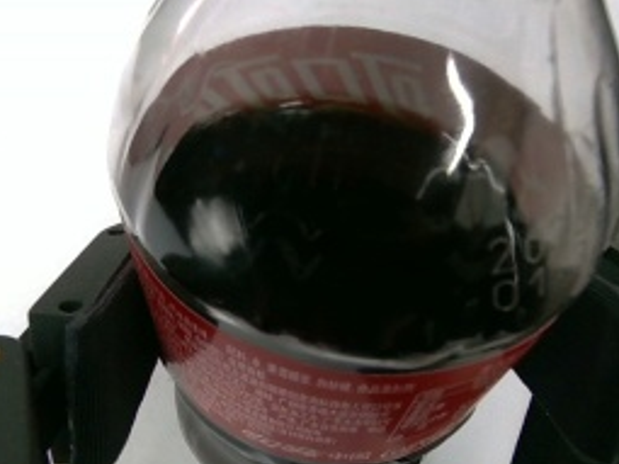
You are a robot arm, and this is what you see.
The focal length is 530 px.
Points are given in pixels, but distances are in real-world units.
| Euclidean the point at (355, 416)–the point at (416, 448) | 2 centimetres |
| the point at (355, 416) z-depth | 7 centimetres |
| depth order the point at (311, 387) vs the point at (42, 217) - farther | the point at (42, 217) |
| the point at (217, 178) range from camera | 6 centimetres |
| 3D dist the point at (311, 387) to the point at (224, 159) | 3 centimetres |
